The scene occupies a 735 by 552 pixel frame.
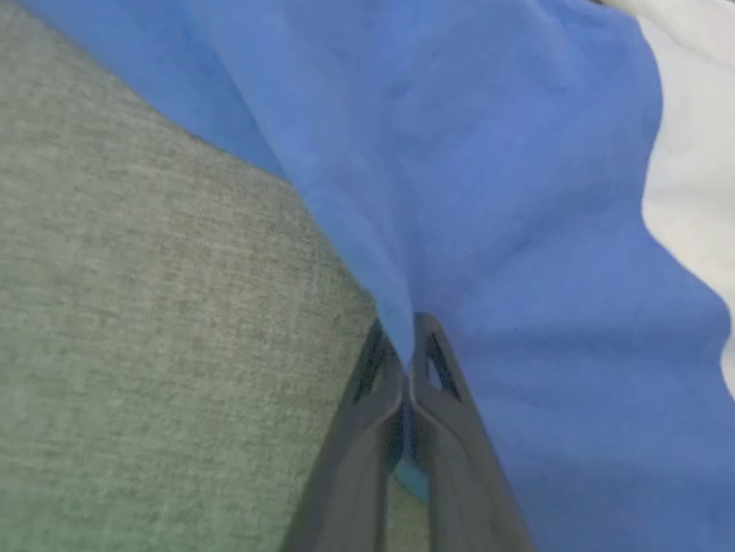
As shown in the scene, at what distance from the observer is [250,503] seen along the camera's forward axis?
9.0cm

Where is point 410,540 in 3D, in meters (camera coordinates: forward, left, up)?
(0.094, -0.008, -0.052)

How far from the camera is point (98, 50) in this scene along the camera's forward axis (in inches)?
4.23

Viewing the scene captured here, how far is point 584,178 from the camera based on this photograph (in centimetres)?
12.4

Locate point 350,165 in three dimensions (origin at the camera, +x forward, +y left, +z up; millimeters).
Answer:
(102, 4, 23)

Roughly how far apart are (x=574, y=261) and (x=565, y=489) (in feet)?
0.18

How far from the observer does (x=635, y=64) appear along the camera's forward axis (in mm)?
137

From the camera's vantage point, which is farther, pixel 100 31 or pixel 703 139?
pixel 703 139

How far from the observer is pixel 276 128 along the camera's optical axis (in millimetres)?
99

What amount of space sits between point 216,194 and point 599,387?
0.10 meters

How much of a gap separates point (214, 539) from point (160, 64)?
9.6 cm

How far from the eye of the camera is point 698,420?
0.12m

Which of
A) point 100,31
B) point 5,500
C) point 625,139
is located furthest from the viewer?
point 625,139

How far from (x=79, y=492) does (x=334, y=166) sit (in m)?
0.07

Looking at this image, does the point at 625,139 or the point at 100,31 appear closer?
the point at 100,31

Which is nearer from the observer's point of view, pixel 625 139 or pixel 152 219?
pixel 152 219

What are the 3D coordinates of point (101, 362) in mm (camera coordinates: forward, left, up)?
(92, 48, -16)

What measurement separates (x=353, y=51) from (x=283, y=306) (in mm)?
64

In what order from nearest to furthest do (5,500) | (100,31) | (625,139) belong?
1. (5,500)
2. (100,31)
3. (625,139)

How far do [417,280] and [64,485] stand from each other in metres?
0.07

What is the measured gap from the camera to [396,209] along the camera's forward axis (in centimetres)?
11.0

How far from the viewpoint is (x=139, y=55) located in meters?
0.11

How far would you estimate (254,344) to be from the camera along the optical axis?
0.10 metres
